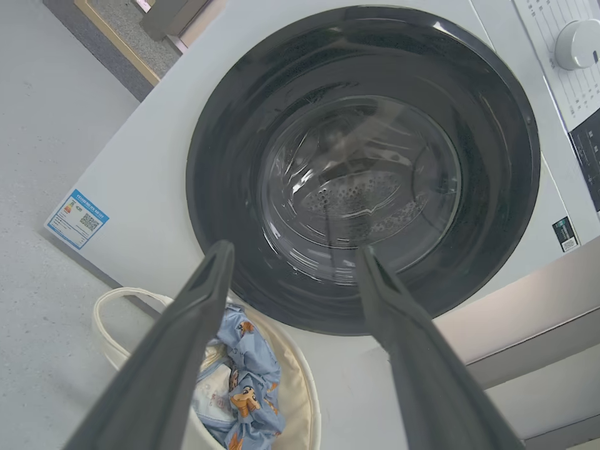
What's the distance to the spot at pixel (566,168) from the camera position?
approximately 43.0 cm
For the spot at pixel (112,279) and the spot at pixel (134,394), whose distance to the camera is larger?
the spot at pixel (112,279)
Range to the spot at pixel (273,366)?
approximately 49.7 cm
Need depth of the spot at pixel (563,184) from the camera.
approximately 44.0 cm
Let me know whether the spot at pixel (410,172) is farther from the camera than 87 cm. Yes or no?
no
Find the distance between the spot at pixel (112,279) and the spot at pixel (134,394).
approximately 60.3 cm
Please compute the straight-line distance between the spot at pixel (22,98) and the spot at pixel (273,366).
approximately 79.3 cm
